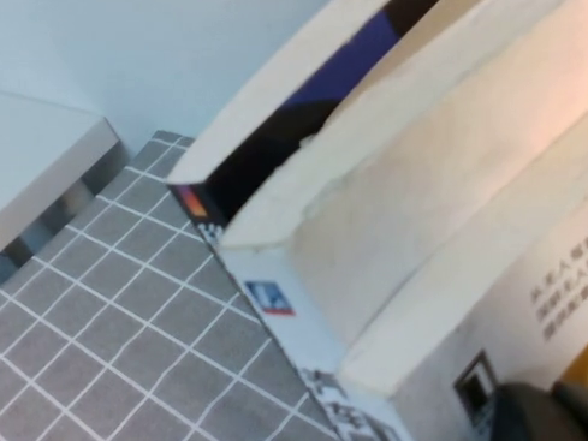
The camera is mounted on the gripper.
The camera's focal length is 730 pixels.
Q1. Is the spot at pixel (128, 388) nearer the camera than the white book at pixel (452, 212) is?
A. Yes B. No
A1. B

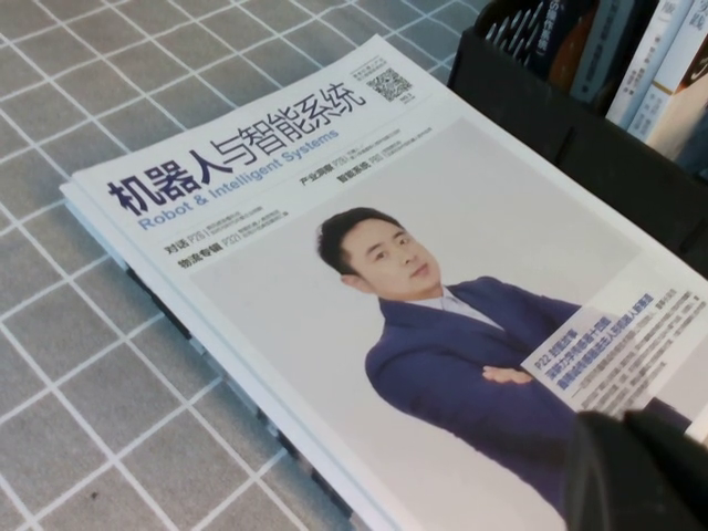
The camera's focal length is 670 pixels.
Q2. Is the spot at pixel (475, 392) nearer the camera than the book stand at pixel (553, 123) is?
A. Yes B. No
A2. A

